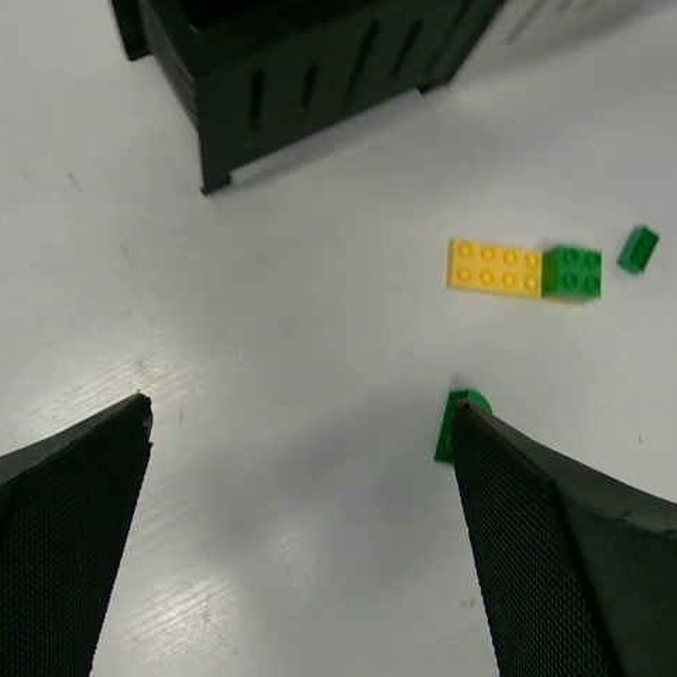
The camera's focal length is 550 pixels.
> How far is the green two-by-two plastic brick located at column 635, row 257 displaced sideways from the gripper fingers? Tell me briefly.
Just about 22.5 centimeters right.
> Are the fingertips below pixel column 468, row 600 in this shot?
No.
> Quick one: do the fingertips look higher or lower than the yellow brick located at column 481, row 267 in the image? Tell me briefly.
The fingertips are lower in the image.
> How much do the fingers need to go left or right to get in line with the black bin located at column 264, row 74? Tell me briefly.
About 2.2 centimeters left, I think.
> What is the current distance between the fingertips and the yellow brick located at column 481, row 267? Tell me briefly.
My estimate: 25.4 centimeters.
